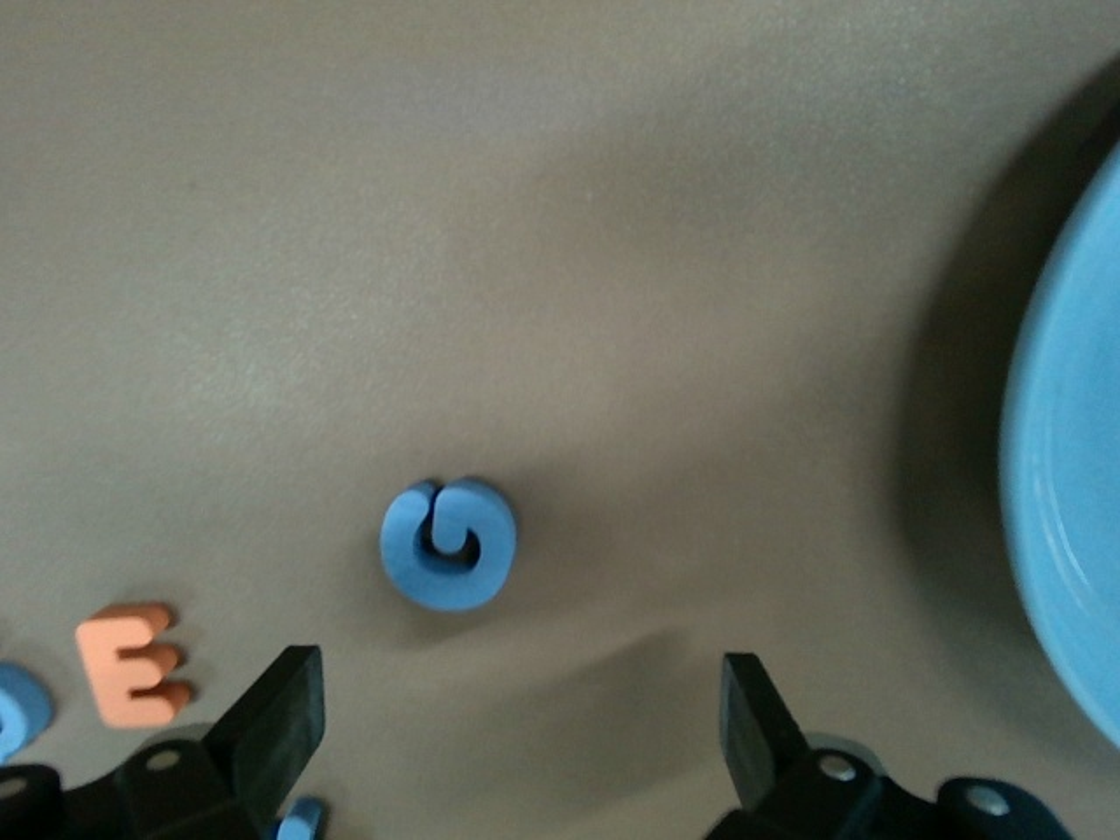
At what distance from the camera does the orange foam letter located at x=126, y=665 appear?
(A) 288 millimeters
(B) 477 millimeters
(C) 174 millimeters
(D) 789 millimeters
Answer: C
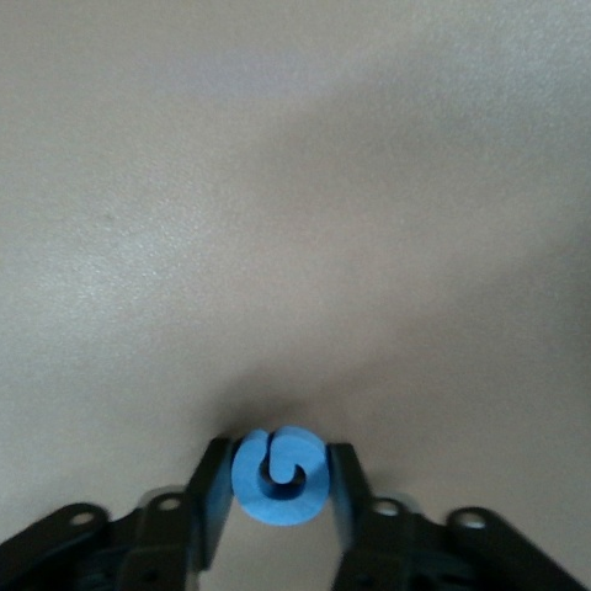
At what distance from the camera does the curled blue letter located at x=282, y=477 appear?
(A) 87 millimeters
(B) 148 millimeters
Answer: B
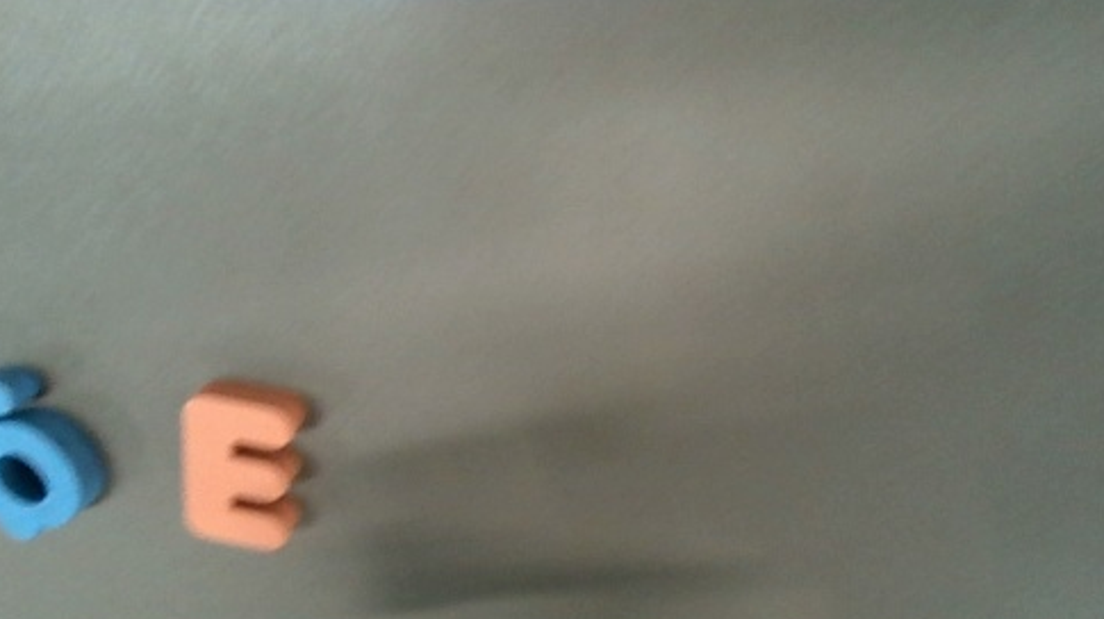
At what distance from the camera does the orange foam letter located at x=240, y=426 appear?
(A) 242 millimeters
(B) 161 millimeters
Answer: B
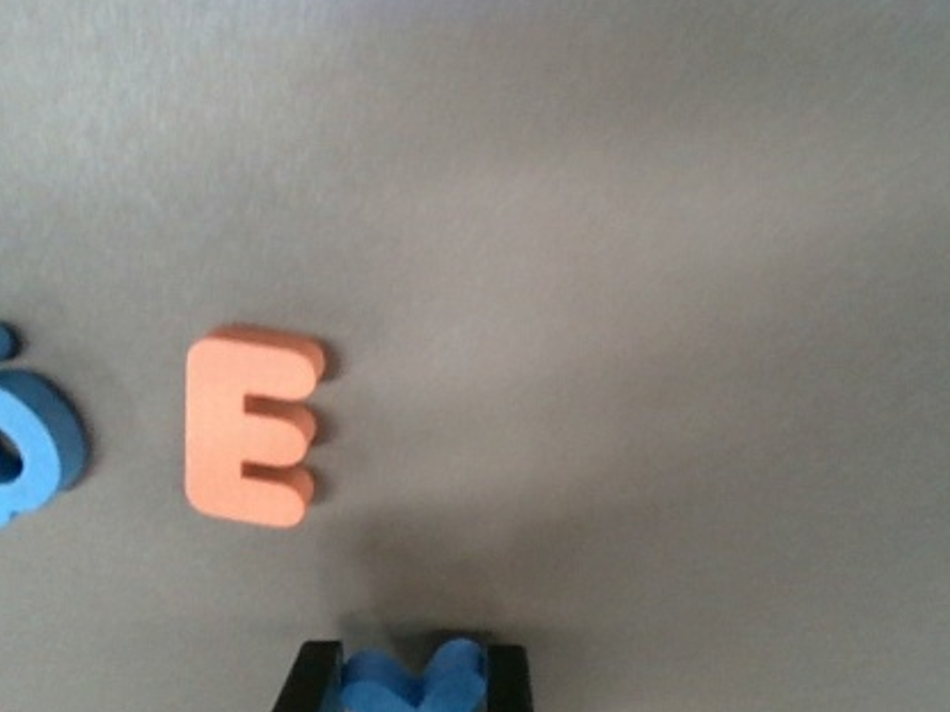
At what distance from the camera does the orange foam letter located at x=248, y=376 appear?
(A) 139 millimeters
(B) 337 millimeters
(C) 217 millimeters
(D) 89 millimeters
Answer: A
